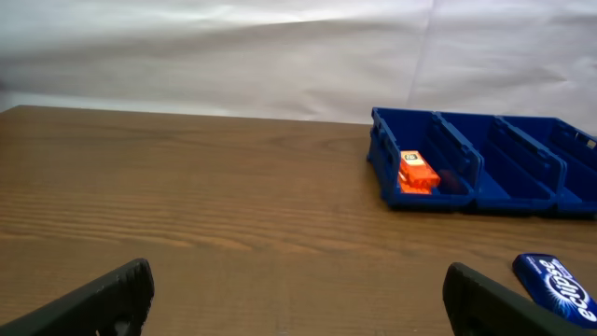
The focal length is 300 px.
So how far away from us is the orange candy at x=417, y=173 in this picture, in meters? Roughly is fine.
0.39 meters.
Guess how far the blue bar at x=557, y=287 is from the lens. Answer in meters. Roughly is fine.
0.27 meters.
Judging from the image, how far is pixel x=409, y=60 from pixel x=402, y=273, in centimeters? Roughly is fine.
40 centimeters.
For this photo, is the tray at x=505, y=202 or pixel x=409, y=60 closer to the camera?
The tray at x=505, y=202.
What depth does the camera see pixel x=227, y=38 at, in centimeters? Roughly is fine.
54 centimeters.
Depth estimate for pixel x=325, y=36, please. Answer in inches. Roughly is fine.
21 inches.
